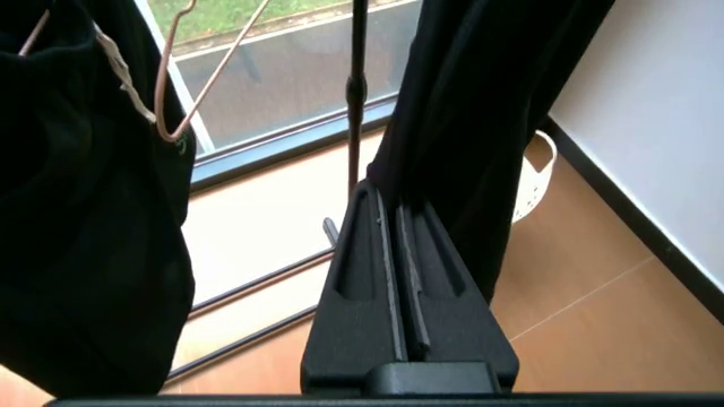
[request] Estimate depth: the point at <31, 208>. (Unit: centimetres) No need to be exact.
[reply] 30
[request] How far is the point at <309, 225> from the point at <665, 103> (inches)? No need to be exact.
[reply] 47
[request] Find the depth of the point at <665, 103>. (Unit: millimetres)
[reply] 1126
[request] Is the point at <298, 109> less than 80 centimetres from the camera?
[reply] no
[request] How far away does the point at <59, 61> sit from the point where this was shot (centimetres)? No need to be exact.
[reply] 31
